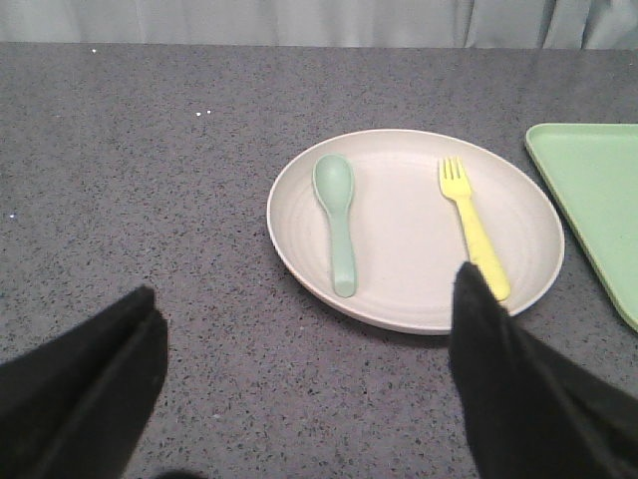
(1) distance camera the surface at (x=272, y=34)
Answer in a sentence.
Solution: The surface at (x=272, y=34) sits 670 mm from the camera.
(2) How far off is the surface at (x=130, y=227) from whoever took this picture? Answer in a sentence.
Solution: The photo places the surface at (x=130, y=227) at a depth of 406 mm.
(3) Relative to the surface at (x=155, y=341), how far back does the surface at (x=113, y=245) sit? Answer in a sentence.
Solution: The distance from the camera to the surface at (x=113, y=245) minus the distance to the surface at (x=155, y=341) comes out to 293 mm.
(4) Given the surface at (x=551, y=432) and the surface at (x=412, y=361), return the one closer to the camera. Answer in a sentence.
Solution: Weighing the surface at (x=551, y=432) against the surface at (x=412, y=361) for camera distance, the nearer is the surface at (x=551, y=432).
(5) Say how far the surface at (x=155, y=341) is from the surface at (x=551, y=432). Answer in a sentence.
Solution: Going straight from the surface at (x=155, y=341) to the surface at (x=551, y=432) covers 71 mm.
